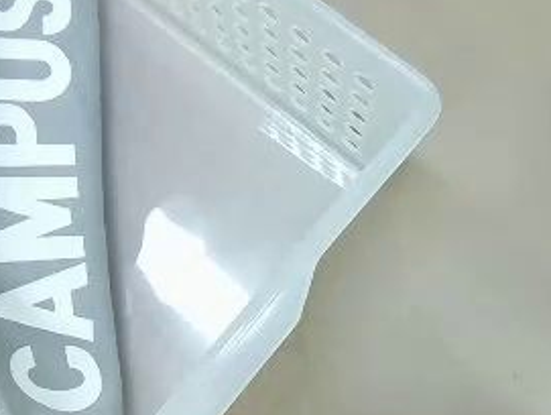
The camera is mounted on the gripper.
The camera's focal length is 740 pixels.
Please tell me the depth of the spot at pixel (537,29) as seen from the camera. 27.6 cm.
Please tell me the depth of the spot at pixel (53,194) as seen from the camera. 23.8 cm.
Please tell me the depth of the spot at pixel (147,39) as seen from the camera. 28.3 cm.
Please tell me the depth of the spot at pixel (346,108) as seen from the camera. 23.0 cm.
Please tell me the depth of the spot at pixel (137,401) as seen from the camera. 25.4 cm.
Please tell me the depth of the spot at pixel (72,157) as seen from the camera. 24.4 cm.
